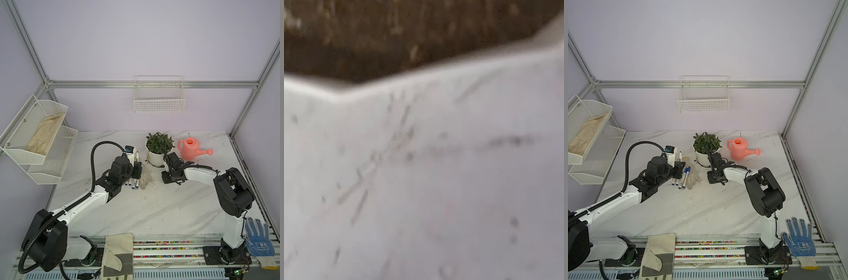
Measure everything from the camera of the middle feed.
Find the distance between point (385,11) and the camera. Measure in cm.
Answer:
9.2 cm
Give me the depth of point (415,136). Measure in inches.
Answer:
3.8 in
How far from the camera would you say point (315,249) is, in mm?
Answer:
91 mm
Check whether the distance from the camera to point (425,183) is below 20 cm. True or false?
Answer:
true
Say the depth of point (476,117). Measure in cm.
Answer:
10.0 cm
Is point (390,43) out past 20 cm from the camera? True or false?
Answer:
false
